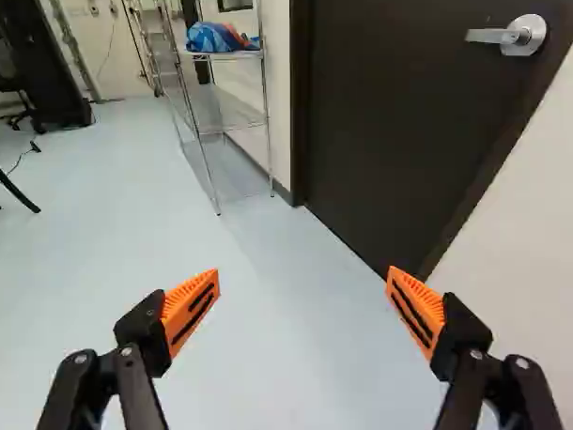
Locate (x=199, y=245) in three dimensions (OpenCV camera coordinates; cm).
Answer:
(-51.0, 18.1, 133.4)

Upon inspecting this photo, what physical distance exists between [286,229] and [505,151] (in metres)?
1.083

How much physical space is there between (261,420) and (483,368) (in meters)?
0.877

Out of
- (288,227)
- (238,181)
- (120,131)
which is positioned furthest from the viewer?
(120,131)

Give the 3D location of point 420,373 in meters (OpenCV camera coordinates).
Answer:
(0.494, 0.586, 0.777)

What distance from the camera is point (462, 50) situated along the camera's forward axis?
55.0 centimetres

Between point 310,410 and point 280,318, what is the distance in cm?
33.7

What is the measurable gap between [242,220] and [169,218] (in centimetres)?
50.3

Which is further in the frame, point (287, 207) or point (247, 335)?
point (287, 207)

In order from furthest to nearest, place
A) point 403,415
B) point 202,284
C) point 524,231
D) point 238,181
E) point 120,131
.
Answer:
point 120,131 → point 238,181 → point 403,415 → point 524,231 → point 202,284

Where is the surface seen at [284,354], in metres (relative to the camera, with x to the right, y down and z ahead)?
(-0.010, 0.546, 0.855)

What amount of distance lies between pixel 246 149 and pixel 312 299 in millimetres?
1468

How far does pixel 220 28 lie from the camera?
1.031 metres

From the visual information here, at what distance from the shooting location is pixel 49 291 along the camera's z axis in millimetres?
1135

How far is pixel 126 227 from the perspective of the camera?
149.5cm

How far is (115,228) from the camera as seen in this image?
1.493 m

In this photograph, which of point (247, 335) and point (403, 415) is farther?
point (247, 335)

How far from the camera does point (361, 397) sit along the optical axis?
2.410ft

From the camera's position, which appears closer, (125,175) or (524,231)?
(524,231)

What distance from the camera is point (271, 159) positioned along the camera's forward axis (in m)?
1.585

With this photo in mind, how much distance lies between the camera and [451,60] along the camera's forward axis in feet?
1.899

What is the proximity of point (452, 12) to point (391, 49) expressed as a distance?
188mm

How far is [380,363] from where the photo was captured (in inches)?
31.86
